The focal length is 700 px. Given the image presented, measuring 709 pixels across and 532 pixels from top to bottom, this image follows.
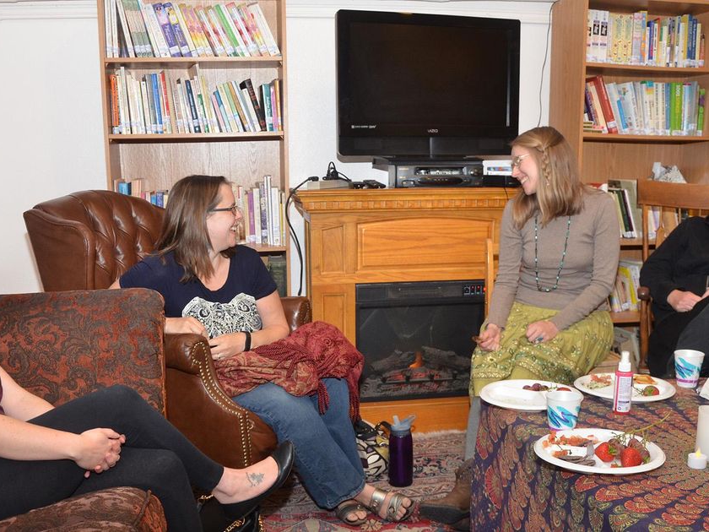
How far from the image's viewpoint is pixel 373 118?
3008 millimetres

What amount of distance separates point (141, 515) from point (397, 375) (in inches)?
71.4

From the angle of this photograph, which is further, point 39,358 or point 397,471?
point 397,471

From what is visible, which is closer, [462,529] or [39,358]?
[39,358]

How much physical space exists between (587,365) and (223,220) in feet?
4.28

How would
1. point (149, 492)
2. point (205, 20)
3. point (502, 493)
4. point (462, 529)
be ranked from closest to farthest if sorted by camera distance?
point (149, 492)
point (502, 493)
point (462, 529)
point (205, 20)

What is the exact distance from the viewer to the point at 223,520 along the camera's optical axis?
1.80m

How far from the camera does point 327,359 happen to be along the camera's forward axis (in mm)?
2174

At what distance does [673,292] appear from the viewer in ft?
8.41

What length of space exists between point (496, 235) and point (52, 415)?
1983 millimetres

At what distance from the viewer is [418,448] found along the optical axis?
2.80 metres

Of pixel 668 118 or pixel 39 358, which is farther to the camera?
pixel 668 118

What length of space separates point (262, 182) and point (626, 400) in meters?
1.94

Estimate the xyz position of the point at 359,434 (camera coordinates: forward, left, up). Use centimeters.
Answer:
(257, -2, -62)

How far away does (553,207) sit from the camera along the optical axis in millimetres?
2401

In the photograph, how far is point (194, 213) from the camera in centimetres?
217

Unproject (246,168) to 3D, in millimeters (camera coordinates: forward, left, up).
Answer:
(3248, 504, 456)

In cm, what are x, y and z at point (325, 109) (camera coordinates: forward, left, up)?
(323, 14, 73)

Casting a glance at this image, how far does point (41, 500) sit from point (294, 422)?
2.53 feet

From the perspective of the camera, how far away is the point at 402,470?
241 centimetres

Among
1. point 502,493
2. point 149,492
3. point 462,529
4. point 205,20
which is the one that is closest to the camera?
point 149,492

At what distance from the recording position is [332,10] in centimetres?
316

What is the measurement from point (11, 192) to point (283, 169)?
122cm
